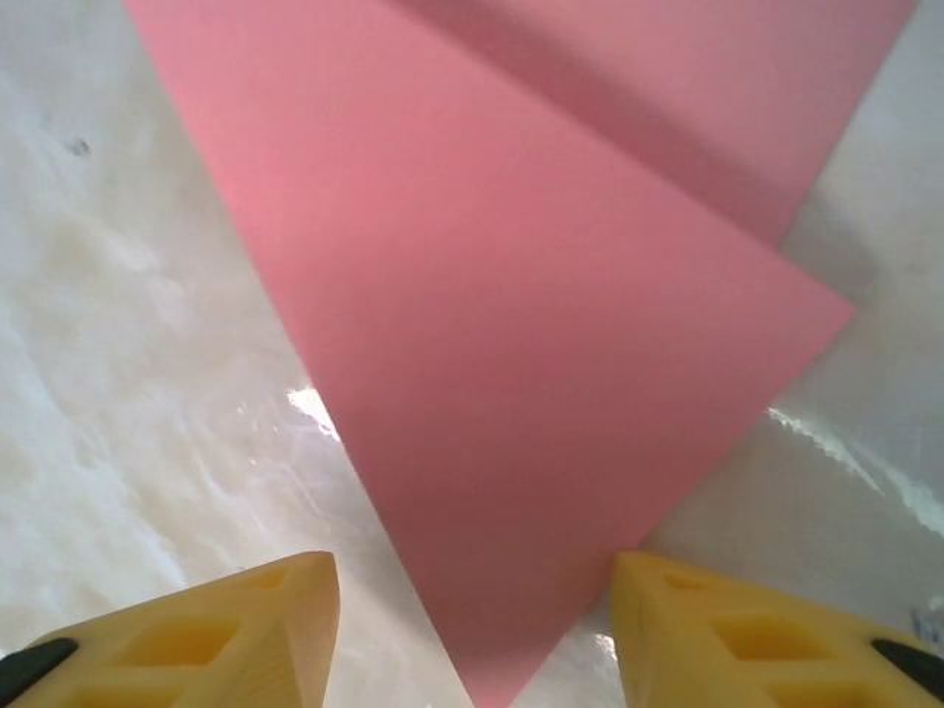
Q: The gripper needs to line up with the pink paper located at (732, 95); what side-to-side move does that take?
A: right: 3.8 cm
Q: remaining TCP advance to the pink paper located at (732, 95)?
A: 2.4 cm
